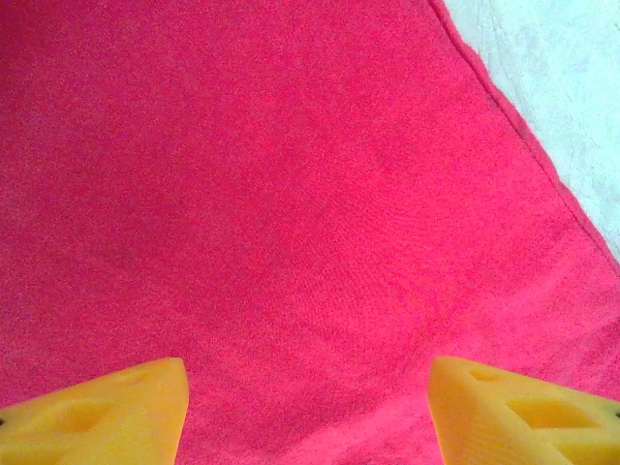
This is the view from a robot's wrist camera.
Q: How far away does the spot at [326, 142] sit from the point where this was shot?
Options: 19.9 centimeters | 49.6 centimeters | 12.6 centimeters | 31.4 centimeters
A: 12.6 centimeters
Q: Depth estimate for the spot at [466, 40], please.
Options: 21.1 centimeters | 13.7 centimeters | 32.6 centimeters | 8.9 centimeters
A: 13.7 centimeters
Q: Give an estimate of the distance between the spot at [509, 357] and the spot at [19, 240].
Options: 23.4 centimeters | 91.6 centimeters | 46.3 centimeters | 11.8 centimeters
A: 23.4 centimeters
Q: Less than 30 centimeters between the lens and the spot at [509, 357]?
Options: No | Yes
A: Yes
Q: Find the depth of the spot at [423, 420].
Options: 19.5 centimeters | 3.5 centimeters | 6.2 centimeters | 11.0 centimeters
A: 19.5 centimeters
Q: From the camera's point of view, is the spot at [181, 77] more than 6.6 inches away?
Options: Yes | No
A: No
